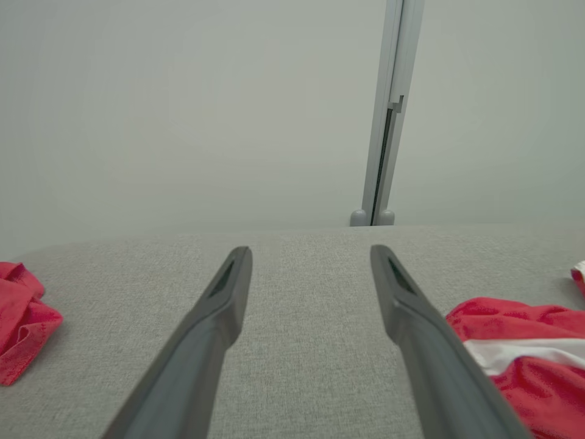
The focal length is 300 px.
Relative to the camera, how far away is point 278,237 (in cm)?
37.8

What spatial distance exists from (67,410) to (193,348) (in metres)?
0.187

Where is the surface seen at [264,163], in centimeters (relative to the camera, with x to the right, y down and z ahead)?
(-5.9, -12.2, 67.1)

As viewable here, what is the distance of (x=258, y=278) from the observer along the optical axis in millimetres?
296

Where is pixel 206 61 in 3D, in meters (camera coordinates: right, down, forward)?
(-0.157, -0.293, 0.575)

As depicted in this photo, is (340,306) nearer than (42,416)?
No

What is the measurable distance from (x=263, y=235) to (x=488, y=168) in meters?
0.616

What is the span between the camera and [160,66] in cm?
57.6

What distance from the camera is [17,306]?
0.226 meters

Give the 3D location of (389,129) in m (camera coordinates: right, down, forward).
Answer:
(0.217, -0.201, 0.658)

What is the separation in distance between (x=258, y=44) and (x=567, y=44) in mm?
637

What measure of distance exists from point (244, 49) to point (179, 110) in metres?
0.172

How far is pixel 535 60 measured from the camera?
57.9 cm

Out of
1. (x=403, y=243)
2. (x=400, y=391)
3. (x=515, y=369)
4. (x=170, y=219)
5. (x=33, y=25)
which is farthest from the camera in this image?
(x=170, y=219)

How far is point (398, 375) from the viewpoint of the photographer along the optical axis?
19.1cm

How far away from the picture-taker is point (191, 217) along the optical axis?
2.367 ft

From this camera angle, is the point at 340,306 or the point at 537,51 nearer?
the point at 340,306

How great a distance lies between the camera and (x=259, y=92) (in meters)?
0.603

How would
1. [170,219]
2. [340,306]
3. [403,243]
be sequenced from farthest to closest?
[170,219] > [403,243] > [340,306]

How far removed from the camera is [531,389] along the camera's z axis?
132 mm

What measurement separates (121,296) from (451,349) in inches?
11.54

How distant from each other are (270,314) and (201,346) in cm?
18.6
